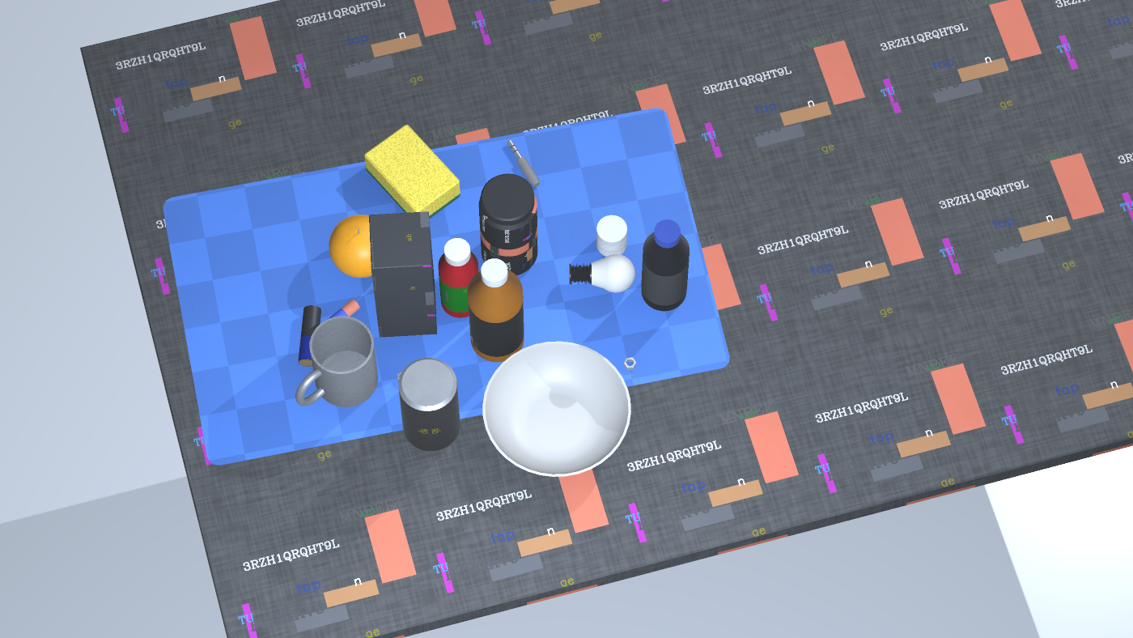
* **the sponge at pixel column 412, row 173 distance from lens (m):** 3.9
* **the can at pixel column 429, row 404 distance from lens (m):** 3.7
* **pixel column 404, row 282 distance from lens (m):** 3.7
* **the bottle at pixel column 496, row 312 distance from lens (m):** 3.7
